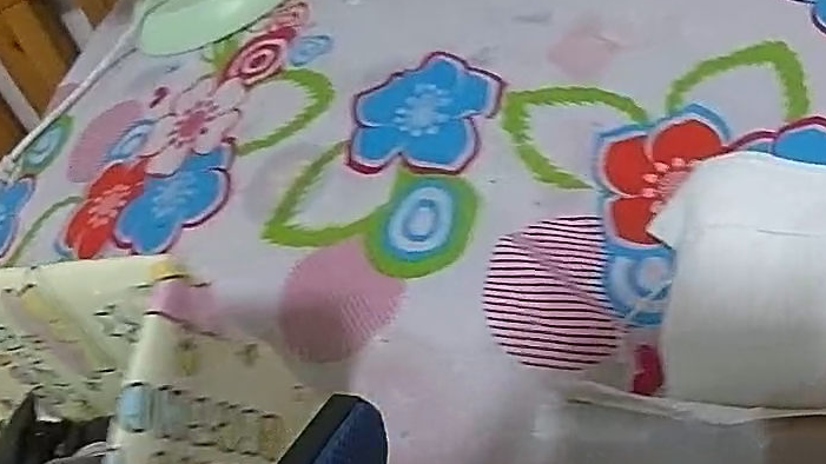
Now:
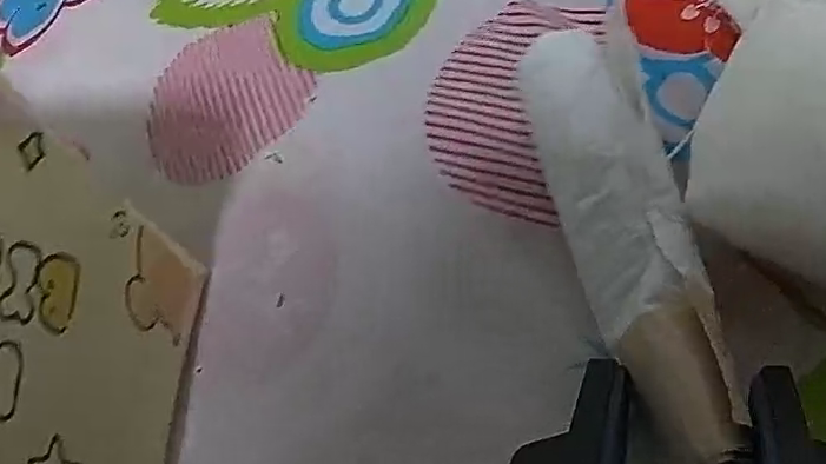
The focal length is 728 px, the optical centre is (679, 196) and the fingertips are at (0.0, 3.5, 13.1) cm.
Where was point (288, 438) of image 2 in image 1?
out of view
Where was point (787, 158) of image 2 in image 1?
[717, 335]
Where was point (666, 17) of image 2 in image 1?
[640, 213]
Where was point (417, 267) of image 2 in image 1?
[493, 407]
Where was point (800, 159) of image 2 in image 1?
[726, 334]
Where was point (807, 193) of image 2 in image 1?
[734, 357]
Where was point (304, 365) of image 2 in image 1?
out of view
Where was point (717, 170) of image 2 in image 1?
[674, 350]
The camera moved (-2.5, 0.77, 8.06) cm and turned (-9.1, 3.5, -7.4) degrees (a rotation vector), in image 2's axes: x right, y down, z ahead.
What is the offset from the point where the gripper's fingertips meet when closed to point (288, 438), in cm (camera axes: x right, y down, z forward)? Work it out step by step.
Match in image 1: out of view, so can't triangulate
Depth by eye ≈ 12.3 cm
Right of the camera ≈ -7.7 cm
Down from the camera ≈ 4.8 cm
From the fingertips = (right, down, depth) − fingertips = (-7.7, 4.8, 12.3) − (0.0, 3.5, 13.1) = (-7.7, 1.3, -0.8) cm
Would closing now pinch that exact spot? no
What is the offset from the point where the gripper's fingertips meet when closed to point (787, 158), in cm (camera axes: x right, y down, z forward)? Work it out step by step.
Match in image 1: (717, 335)
Lens distortion: small
With the camera's turn undone = (717, 335) rotated by (9.1, -3.5, 7.4) degrees = (662, 219)
Disparity in x = 662 − 787 = -125 px
Pixels from centre = 662 − 679 = -17 px
Depth = (focal length × move right − pixels from centre × move ahead) / disparity = (728 × (-2.5) − (-17) × 8.06) / (-125) = (-1820 − (-137.02)) / (-125) = -1682.98 / (-125) = 13.5 cm
Right of the camera = (x − centre x) × depth / focal length = (787 − 679) × 13.5 / 728 = 2.0 cm
Down from the camera = (y − centre y) × depth / focal length = (158 − 196) × 13.5 / 728 = -0.7 cm
From the fingertips = (right, down, depth) − fingertips = (2.0, -0.7, 13.5) − (0.0, 3.5, 13.1) = (2.0, -4.2, 0.4) cm
Would closing now pinch that exact spot? no
